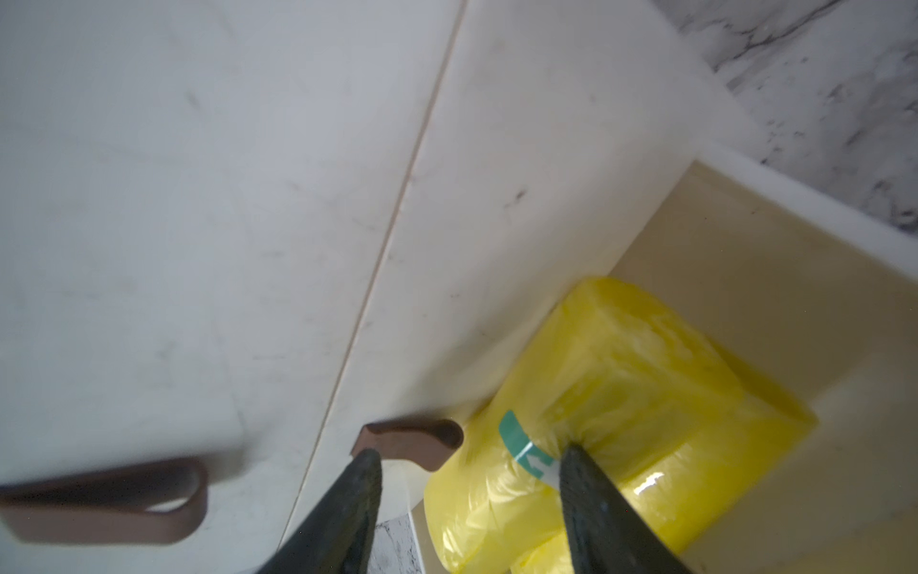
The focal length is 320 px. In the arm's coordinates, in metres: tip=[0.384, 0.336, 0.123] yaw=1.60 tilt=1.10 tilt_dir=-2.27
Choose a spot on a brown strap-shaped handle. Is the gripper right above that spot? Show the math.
Brown strap-shaped handle: pixel (87, 509)
Where the gripper would land: (508, 457)
Error right in the image ~ -0.020 m
Error up in the image ~ 0.002 m
Image right, in the arm's axes = (cos(yaw), sin(yaw)) = (cos(1.60), sin(1.60)) = (-0.029, 1.000)
Image up, in the arm's axes = (-sin(yaw), cos(yaw)) = (-1.000, -0.029)
Move = error right * image right + error up * image up = -0.020 * (-0.029, 1.000) + 0.002 * (-1.000, -0.029) = (-0.001, -0.020) m
New position = tip + move = (0.384, 0.336) + (-0.001, -0.020) = (0.383, 0.316) m
Distance to move = sqrt((-0.001)**2 + (-0.020)**2) = 0.02002 m
Lined up (within 0.02 m)? 0.02002 >= 0.02, so no
